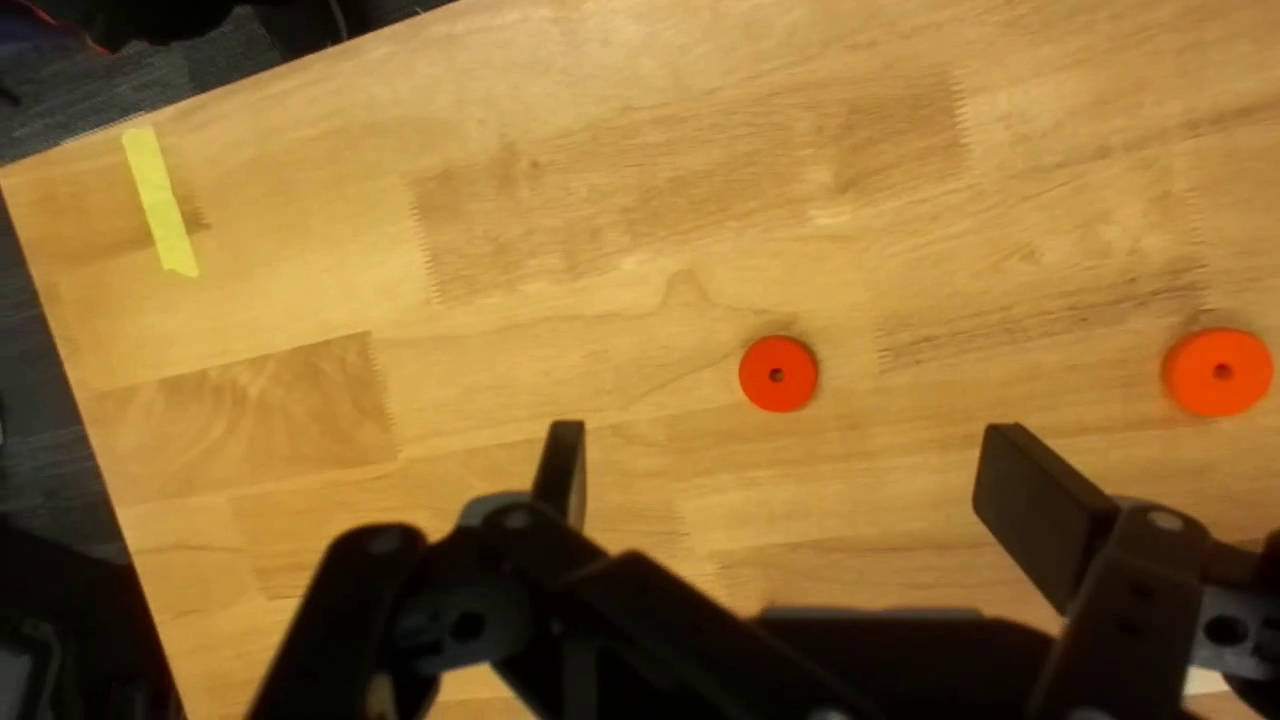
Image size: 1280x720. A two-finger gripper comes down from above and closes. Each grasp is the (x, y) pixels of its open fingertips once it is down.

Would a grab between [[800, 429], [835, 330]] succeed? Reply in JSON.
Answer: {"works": false, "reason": "slips"}

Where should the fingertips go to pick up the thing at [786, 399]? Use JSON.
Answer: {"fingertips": [[723, 349], [835, 392]]}

